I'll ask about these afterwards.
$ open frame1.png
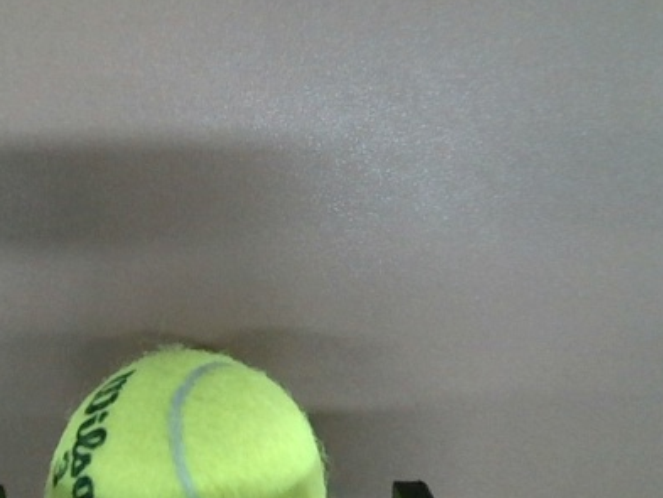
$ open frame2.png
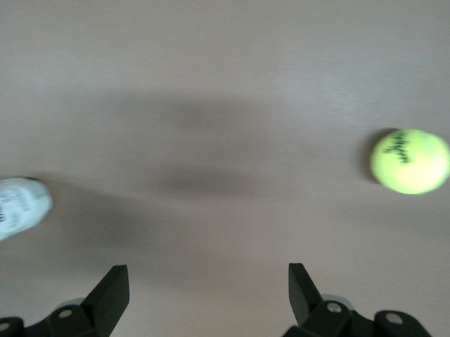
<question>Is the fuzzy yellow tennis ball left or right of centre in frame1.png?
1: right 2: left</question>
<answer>2</answer>
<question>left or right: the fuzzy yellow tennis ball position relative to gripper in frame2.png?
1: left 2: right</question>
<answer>2</answer>
